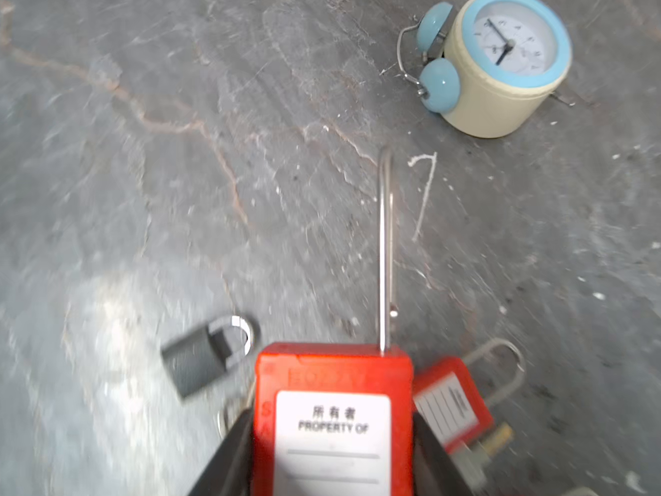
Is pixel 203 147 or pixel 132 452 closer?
pixel 132 452

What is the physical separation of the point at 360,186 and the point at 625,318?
0.702 feet

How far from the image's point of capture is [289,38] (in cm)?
26.3

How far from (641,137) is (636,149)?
1.4cm

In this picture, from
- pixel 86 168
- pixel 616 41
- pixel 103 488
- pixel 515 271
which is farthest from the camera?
pixel 616 41

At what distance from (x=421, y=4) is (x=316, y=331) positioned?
27.1 centimetres

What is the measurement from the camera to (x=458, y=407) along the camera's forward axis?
0.666ft

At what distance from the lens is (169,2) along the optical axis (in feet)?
0.84

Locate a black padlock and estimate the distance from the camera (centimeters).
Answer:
[200, 357], 19.8 centimeters

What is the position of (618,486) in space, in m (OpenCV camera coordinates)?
(0.186, 0.144, 0.226)

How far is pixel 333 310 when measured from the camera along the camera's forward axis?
22.5 cm

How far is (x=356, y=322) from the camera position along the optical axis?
22.5 centimetres

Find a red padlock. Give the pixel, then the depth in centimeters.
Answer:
(332, 448), 8.0 centimeters

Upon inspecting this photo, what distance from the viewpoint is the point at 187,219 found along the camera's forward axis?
225mm

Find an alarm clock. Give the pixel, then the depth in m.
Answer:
[495,64], 0.225 m

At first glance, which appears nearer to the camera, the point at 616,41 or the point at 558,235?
the point at 558,235

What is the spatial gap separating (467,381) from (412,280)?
6.6 cm

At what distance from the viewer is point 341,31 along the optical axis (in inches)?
10.63

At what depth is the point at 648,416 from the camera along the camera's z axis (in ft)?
0.78

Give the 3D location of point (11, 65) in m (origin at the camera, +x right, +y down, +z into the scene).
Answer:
(-0.223, -0.120, 0.232)
